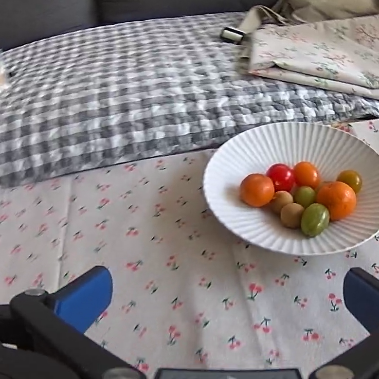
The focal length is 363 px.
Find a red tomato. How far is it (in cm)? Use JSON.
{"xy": [281, 176], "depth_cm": 40.1}
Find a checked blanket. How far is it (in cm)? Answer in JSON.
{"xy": [134, 101], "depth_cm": 50.1}
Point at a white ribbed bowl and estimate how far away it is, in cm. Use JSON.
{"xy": [373, 169], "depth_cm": 40.1}
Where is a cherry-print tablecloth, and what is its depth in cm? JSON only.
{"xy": [183, 286], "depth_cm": 34.2}
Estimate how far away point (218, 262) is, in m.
0.36
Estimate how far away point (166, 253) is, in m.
0.37
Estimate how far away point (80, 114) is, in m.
0.49
